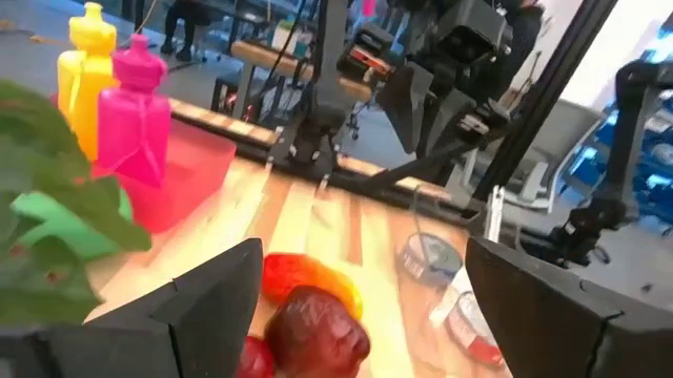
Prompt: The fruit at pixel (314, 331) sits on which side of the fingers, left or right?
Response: left

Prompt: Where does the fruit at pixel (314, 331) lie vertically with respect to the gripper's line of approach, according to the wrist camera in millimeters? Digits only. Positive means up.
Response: -147

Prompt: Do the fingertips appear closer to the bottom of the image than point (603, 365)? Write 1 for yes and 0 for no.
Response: 0

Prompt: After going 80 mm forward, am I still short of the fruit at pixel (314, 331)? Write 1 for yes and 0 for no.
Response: 1

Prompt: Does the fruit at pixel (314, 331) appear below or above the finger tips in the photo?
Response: below

